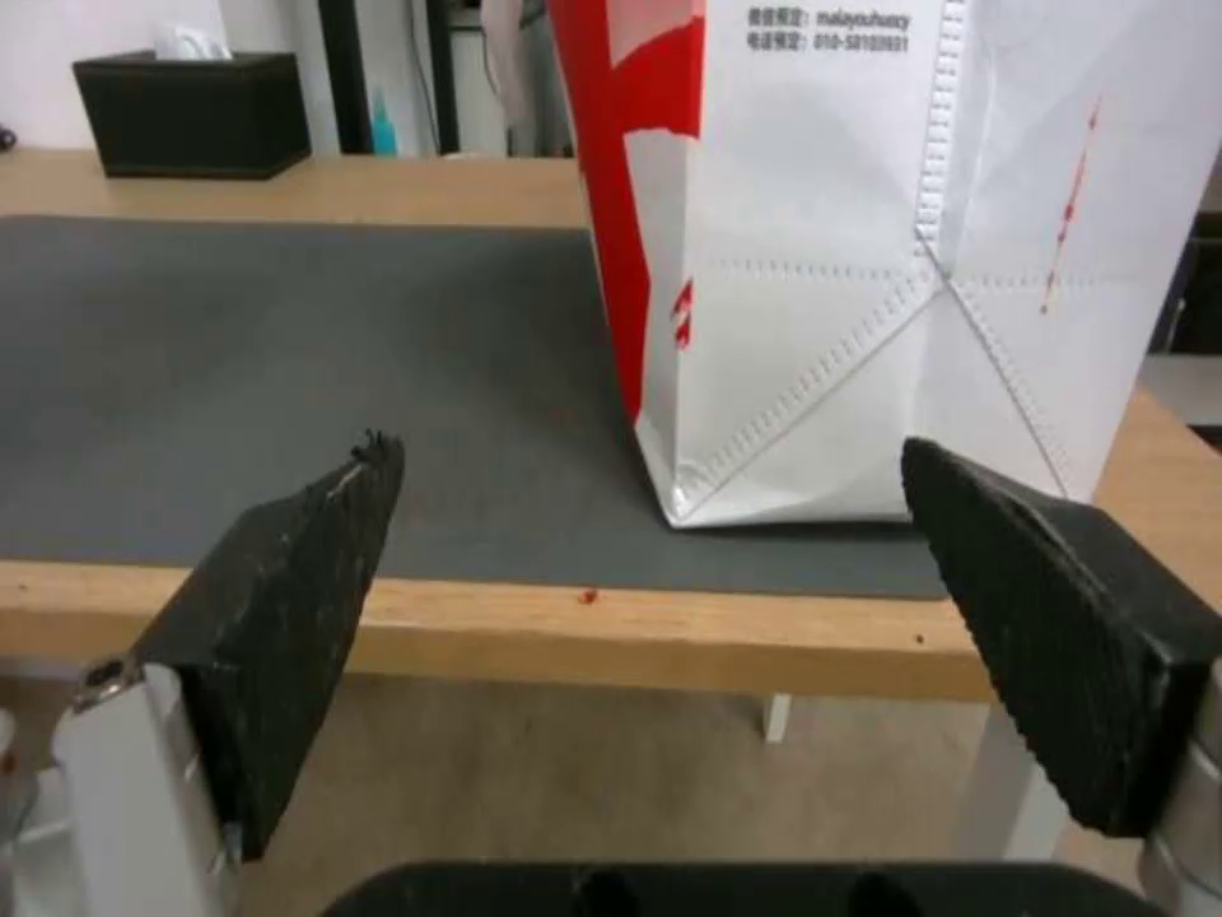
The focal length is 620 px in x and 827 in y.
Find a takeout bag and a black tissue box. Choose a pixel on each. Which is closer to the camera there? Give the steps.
Takeout bag: at (889, 220), depth ≈ 24.0 cm
Black tissue box: at (172, 119), depth ≈ 70.3 cm
Depths: 24.0 < 70.3
Closer: takeout bag
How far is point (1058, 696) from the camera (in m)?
0.09
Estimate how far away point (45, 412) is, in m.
0.37
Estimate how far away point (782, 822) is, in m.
1.04
